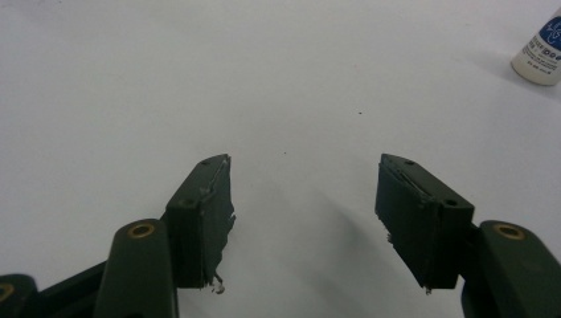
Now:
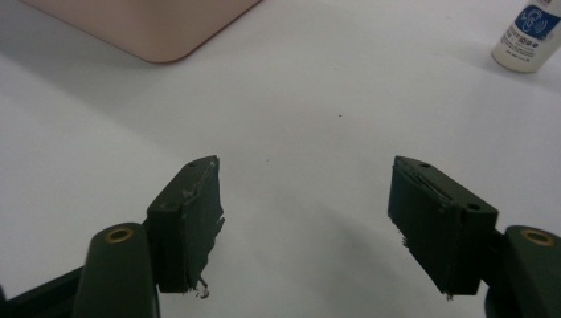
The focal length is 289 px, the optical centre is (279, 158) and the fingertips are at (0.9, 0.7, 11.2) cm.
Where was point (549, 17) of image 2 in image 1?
out of view
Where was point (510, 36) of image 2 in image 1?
[532, 47]
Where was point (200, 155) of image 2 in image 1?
[209, 153]
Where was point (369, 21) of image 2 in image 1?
[387, 22]
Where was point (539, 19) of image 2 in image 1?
out of view
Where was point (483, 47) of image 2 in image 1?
[503, 56]
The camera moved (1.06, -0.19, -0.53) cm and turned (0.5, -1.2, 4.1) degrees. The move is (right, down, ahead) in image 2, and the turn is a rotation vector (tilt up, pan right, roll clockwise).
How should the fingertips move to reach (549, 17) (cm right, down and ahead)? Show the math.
In image 1: out of view, so can't triangulate
Estimated depth ~ 16.2 cm
Right of the camera = (x - centre x) * depth / focal length = (549 - 279) * 16.2 / 289 = 15.1 cm
Down from the camera = (y - centre y) * depth / focal length = (17 - 158) * 16.2 / 289 = -7.9 cm
Offset = (right, down, depth) - fingertips = (15.1, -7.9, 16.2) - (0.9, 0.7, 11.2) = (14.2, -8.6, 5.0) cm
Between the fingers? no
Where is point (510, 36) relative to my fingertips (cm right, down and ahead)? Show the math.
In image 1: (532, 47)
Lens distortion: small
Corrected for the turn = (532, 47) rotated by (-0.5, 1.2, -4.1) degrees = (533, 30)
Disparity in x = 533 - 510 = 23 px
Pixels from centre = 533 - 279 = 254 px
Depth = (focal length * move right - pixels from centre * move ahead) / disparity = (289 * 1.06 - 254 * (-0.53)) / 23 = (306.34 - (-134.62)) / 23 = 440.96 / 23 = 19.2 cm
Right of the camera ~ 15.5 cm
Down from the camera ~ -8.2 cm
Offset = (right, down, depth) - fingertips = (15.5, -8.2, 19.2) - (0.9, 0.7, 11.2) = (14.6, -8.9, 8.0) cm
Between the fingers? no
